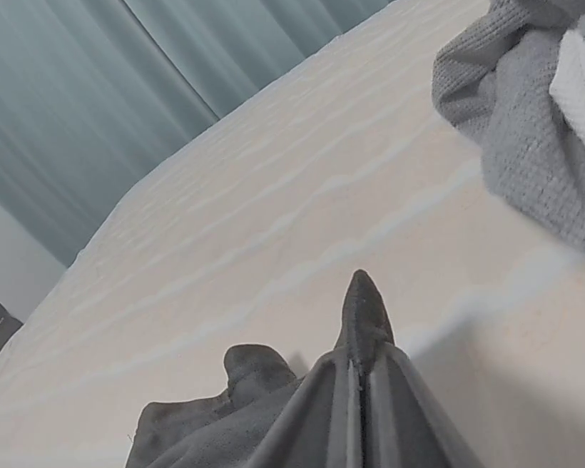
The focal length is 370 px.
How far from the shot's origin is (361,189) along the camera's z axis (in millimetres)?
240

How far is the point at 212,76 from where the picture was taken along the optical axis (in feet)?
4.267

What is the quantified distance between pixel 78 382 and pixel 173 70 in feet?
4.126

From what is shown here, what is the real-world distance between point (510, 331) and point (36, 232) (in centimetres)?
261.9

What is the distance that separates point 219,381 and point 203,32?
1301 millimetres

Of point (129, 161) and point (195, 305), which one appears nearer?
point (195, 305)

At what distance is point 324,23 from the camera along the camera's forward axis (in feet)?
3.635

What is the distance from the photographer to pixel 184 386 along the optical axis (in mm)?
219

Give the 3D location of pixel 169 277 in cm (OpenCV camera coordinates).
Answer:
(-12.1, 4.4, 36.5)

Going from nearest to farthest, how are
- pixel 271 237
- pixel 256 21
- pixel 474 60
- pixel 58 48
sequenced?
1. pixel 474 60
2. pixel 271 237
3. pixel 256 21
4. pixel 58 48

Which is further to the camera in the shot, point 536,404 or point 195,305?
point 195,305

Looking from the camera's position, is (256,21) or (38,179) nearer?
(256,21)

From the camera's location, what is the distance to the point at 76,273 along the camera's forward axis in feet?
2.617

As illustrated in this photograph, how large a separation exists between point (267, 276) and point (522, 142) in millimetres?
174

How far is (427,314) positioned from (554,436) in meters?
0.066

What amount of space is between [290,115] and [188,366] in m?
0.386

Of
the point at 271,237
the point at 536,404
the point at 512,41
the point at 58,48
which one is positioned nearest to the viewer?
the point at 536,404

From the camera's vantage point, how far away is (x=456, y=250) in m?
0.150

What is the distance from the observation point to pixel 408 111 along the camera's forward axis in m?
0.272

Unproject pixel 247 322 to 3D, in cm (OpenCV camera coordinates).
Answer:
(-2.7, 5.2, 22.2)

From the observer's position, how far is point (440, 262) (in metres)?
0.152

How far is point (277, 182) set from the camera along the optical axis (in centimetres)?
35.1

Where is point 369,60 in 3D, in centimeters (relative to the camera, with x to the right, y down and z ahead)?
(10.5, -24.0, 46.8)
